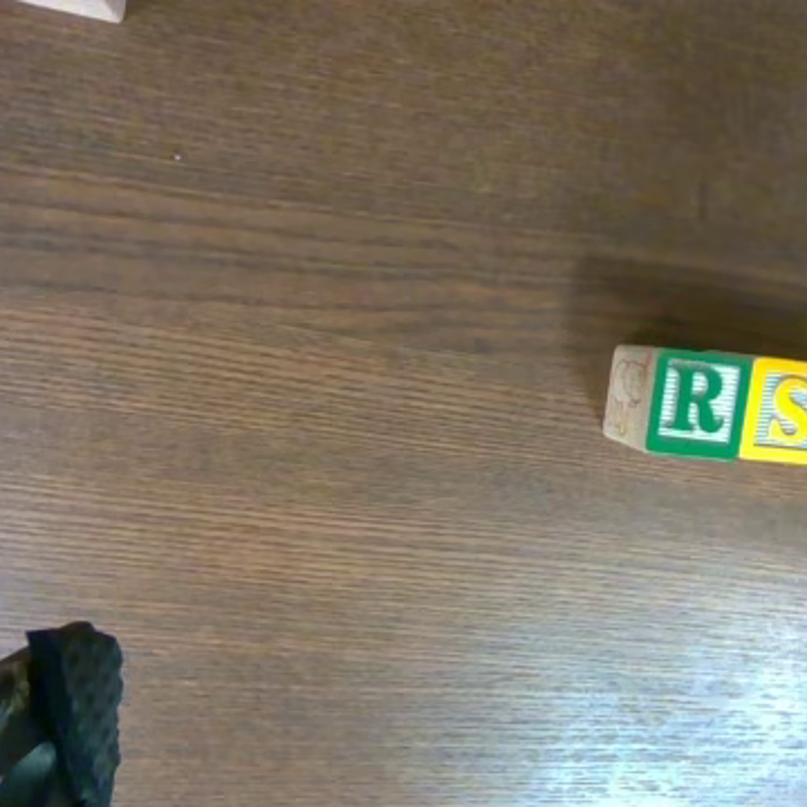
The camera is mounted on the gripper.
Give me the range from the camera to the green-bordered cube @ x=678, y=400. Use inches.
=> 8.1 in
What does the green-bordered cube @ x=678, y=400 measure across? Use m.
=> 0.039 m
